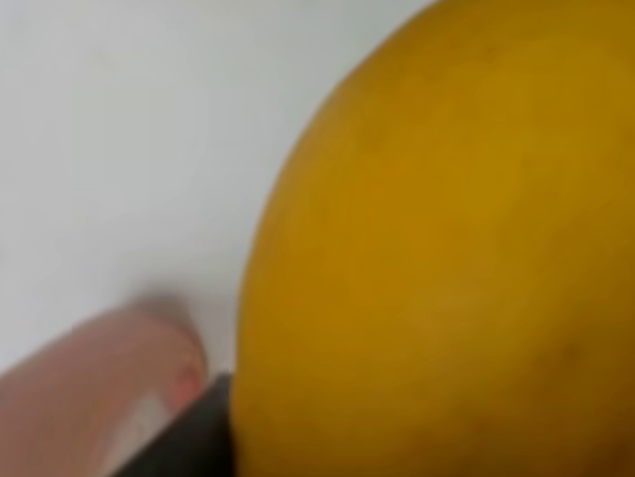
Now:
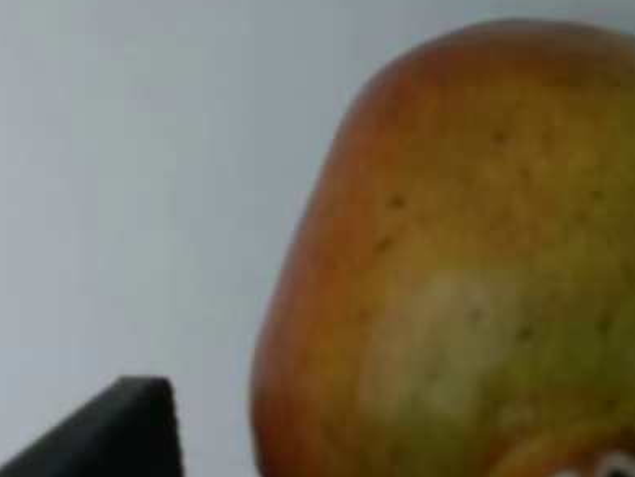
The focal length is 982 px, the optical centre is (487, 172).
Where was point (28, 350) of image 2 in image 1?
out of view
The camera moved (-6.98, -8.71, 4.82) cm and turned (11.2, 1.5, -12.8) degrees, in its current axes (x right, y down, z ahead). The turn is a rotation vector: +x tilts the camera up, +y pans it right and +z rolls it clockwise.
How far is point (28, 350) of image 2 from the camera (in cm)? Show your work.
Same point in image 1: out of view, so can't triangulate
Estimated depth ≈ 17.6 cm
